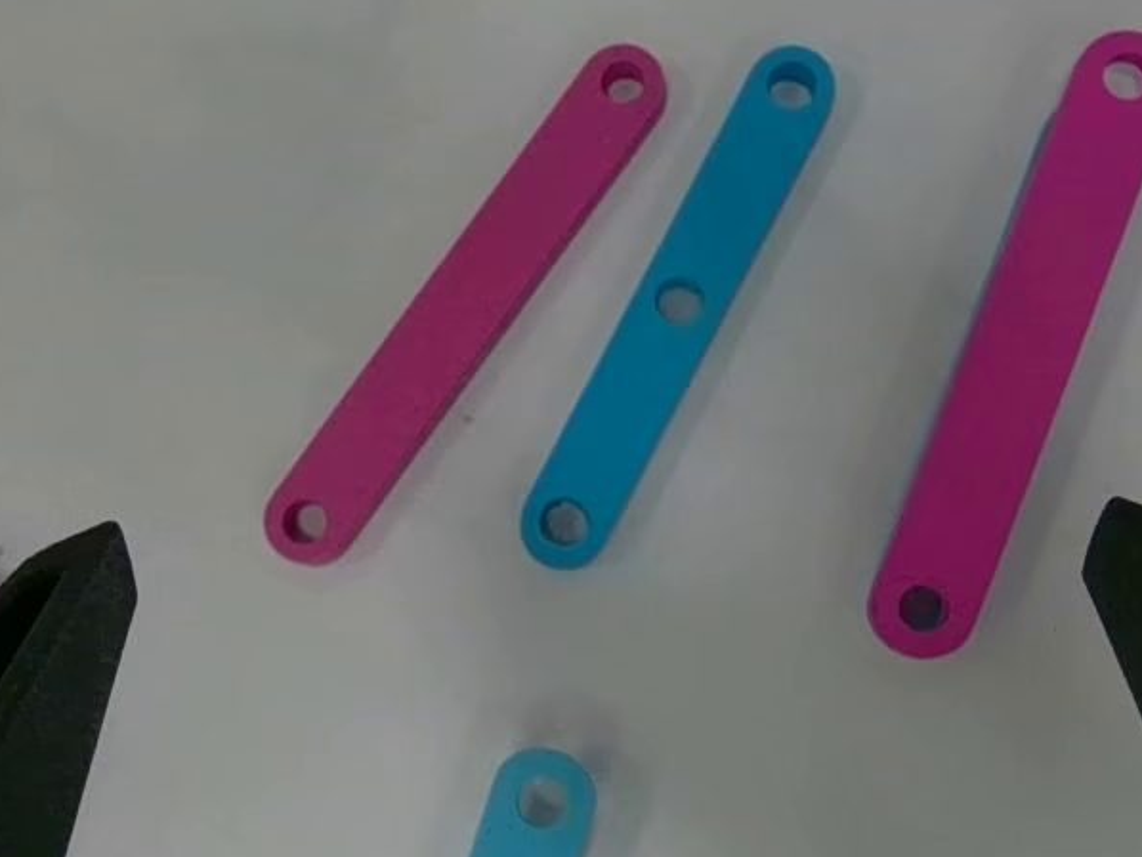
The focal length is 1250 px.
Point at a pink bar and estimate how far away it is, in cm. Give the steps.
Pixel: (1104, 130)
Edge pixels: (905, 654), (1141, 33)
Apparent size = √((1141 - 905)² + (654 - 33)²) = 664 px
Actual size ≈ 13.0 cm
Depth = focal length · actual size / apparent size = 1250 · 13.0 / 664 = 24.5 cm
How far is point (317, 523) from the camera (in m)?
0.258
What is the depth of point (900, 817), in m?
0.239
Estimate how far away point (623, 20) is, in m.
0.265
